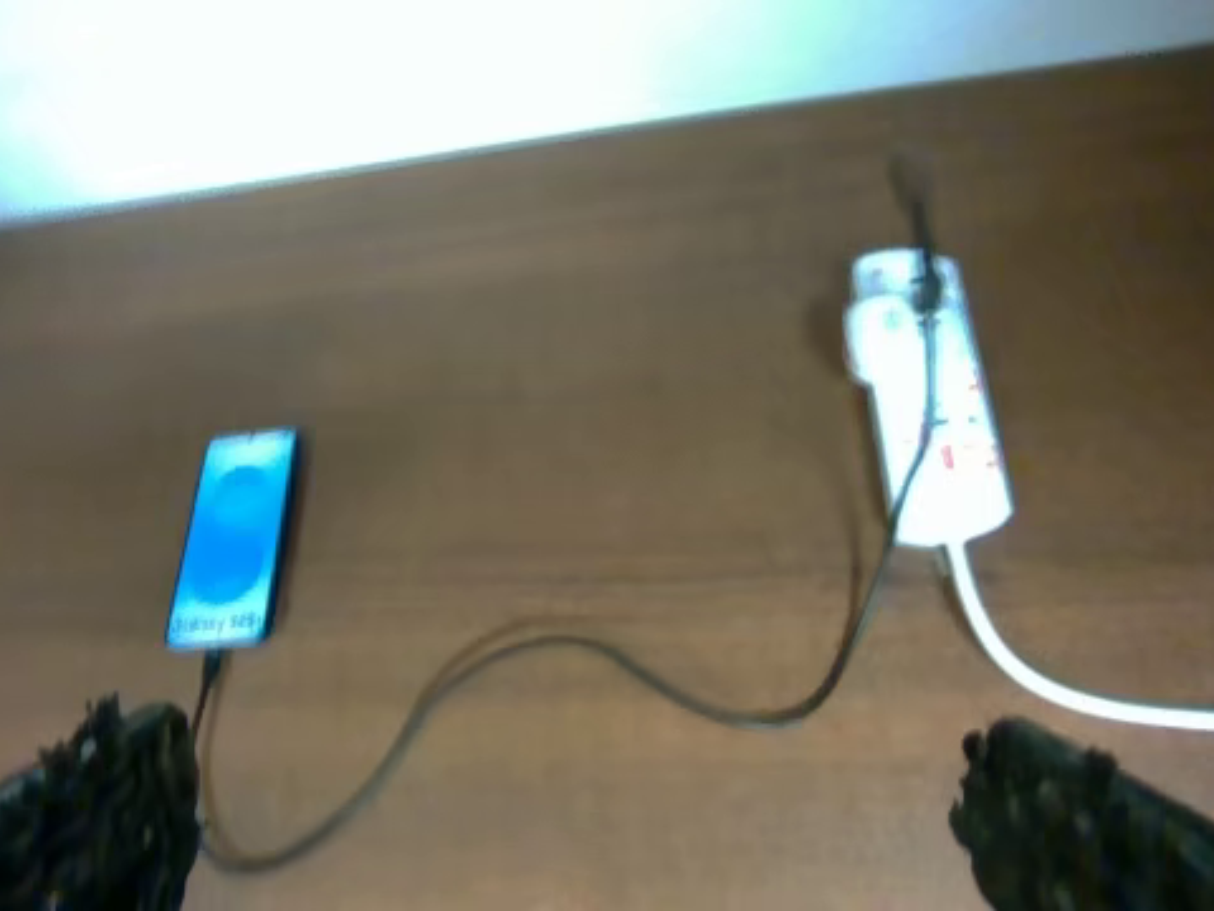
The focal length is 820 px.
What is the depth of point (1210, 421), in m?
0.483
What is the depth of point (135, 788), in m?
0.083
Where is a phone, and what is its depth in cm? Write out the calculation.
Position in the image: (226, 593)
Opposite edges: (215, 646), (258, 430)
Apparent size = √((258 - 215)² + (646 - 430)²) = 220 px
Physical size ≈ 15.6 cm
Depth = focal length × physical size / apparent size = 820 × 15.6 / 220 = 58.1 cm
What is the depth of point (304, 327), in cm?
65.2
